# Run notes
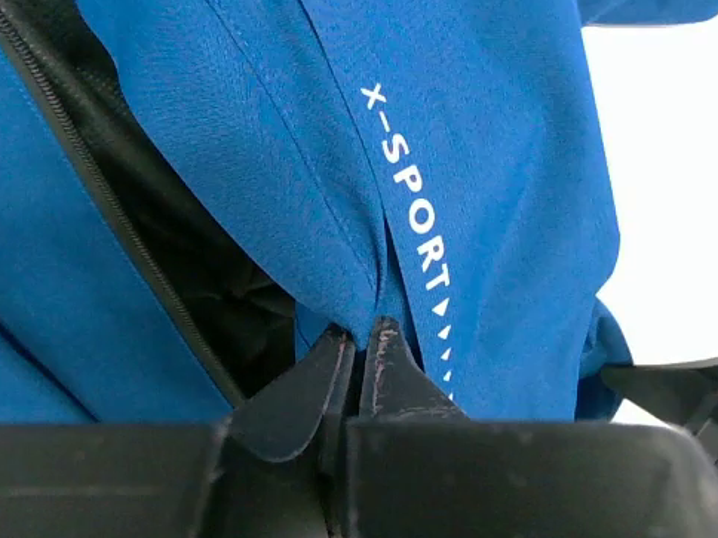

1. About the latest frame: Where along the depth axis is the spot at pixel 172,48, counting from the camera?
Approx. 11.9 cm
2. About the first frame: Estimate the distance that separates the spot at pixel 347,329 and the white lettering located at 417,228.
Approx. 3.0 cm
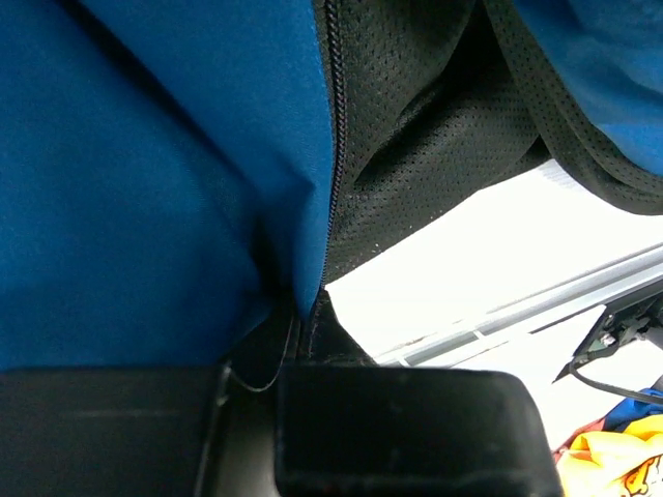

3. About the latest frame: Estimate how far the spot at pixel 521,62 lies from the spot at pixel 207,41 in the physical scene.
Approx. 10.5 cm
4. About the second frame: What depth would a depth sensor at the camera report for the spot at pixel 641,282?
Approx. 35.1 cm
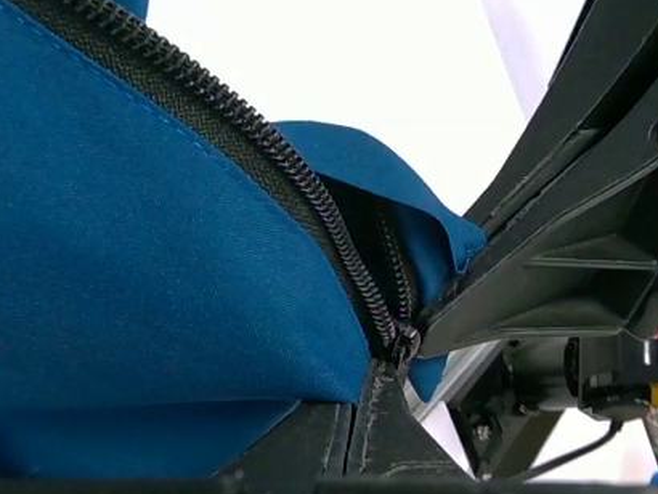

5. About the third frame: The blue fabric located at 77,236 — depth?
Approx. 10.5 cm
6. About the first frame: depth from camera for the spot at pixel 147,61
Approx. 12.0 cm
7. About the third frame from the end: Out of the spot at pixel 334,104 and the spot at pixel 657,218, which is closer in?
The spot at pixel 334,104
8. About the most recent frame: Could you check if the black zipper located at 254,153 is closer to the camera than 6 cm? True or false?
False
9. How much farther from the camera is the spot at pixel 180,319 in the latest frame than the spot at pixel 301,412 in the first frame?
2.4 cm
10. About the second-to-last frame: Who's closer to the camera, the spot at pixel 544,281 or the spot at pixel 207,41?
The spot at pixel 207,41
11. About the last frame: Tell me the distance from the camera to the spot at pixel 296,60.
Approx. 43.7 cm
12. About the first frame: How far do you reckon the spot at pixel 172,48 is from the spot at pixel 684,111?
Approx. 38.0 cm
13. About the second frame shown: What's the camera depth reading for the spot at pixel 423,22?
Approx. 11.5 cm
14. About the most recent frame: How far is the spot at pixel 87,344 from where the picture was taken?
Approx. 11.4 cm
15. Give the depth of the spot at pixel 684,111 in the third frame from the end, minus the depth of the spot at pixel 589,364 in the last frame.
-6.8 cm
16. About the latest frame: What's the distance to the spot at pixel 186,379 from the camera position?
Approx. 11.4 cm
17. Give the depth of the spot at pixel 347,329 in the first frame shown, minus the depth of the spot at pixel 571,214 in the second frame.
-11.0 cm
